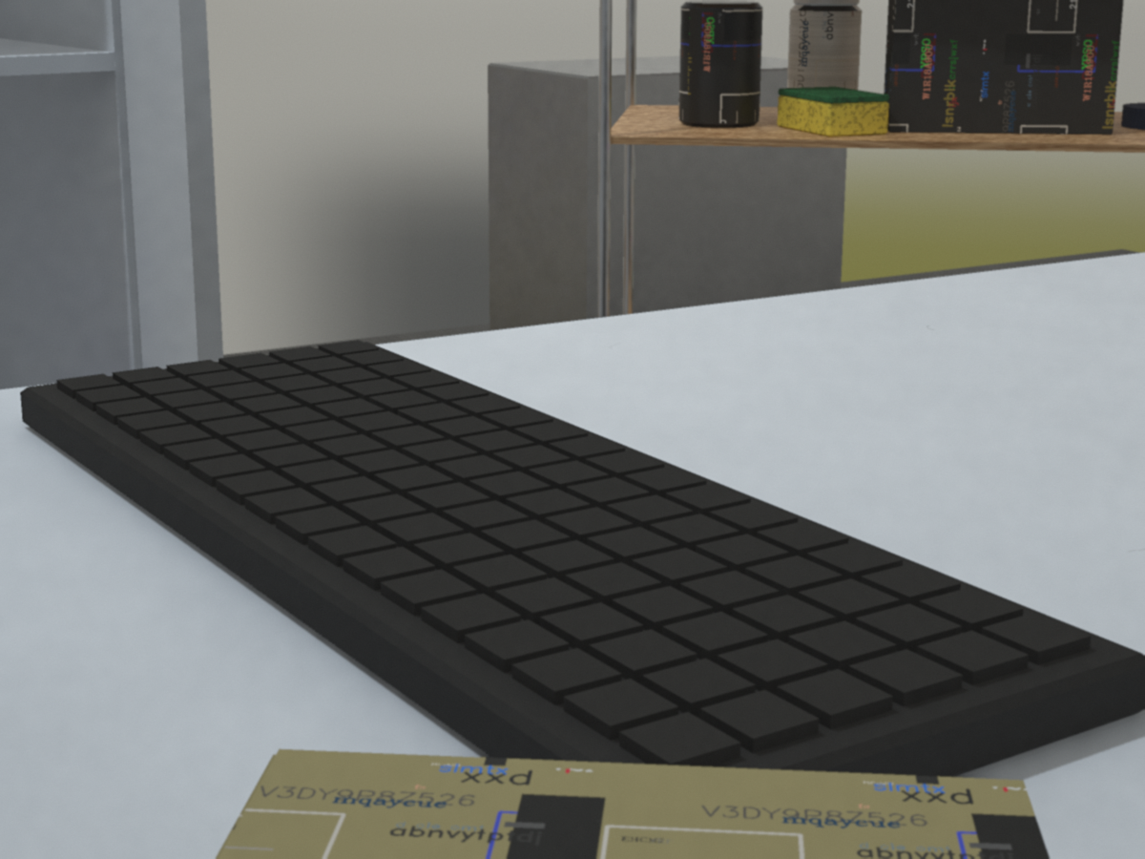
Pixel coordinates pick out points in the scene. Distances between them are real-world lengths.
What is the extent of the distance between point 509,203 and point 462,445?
2661 millimetres

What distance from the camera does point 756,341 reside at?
732 millimetres

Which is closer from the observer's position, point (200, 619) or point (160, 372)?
point (200, 619)

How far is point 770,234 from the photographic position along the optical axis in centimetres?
312.6

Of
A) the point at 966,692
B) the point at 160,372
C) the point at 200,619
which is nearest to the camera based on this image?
the point at 966,692

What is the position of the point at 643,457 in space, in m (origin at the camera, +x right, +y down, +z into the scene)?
(0.020, 0.008, 0.510)

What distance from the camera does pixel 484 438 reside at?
529 mm

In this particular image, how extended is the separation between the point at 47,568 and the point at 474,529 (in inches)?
4.51

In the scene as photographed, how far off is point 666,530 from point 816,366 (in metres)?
0.26

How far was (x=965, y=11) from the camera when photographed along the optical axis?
1.57 metres

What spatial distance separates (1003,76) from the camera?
158.4 centimetres

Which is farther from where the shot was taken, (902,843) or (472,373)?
(472,373)

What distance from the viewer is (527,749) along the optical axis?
1.139ft

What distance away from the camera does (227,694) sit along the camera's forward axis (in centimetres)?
39.3

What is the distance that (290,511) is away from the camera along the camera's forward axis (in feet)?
1.52

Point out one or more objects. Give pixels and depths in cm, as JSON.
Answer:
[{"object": "keyboard", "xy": [575, 576], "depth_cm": 41.7}]

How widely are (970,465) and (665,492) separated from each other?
12.9 cm

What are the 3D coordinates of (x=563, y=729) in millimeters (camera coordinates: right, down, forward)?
(-2, 57, 344)
